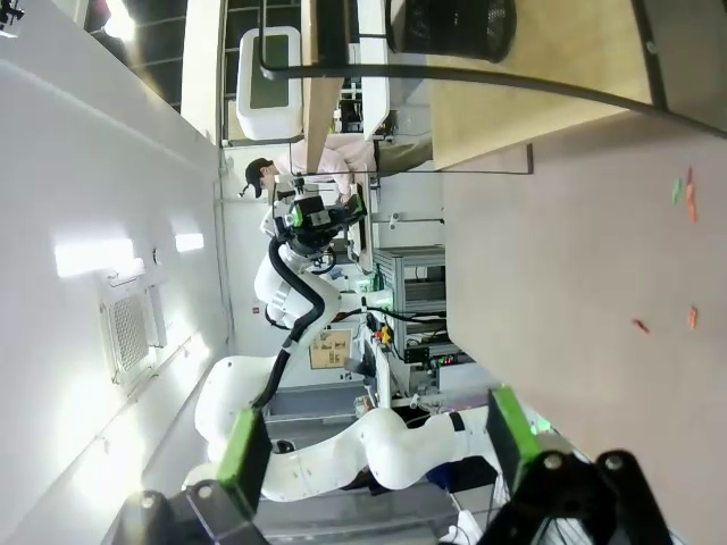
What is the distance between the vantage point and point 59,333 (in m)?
1.79

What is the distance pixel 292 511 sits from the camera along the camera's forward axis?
3487 mm

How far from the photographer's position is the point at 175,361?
11.427 feet

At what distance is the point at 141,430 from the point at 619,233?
3208 mm

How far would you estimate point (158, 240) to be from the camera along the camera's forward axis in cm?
325.0

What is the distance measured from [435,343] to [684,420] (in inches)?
81.09

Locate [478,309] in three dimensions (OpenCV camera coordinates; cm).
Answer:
(24.0, 6.0, 83.3)

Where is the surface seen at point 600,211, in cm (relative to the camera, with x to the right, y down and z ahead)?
(28.5, -8.3, 43.2)

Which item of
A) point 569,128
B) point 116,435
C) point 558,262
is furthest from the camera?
point 116,435

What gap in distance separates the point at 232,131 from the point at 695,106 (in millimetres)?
5592

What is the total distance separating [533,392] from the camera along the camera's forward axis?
0.62 m

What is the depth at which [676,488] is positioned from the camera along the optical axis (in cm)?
29.6

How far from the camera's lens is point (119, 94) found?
235.3 cm

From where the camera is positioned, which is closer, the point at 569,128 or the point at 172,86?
the point at 569,128

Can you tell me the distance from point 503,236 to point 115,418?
2710mm

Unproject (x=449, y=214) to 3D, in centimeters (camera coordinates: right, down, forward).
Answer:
(20.6, -16.2, 96.9)

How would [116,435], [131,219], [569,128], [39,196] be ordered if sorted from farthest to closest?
[131,219] → [116,435] → [39,196] → [569,128]

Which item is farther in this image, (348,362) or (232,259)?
(232,259)

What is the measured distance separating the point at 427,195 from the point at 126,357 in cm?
277.4

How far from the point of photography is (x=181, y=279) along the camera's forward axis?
378.8cm

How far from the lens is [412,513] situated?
3.39 meters

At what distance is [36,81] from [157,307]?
213.5 cm
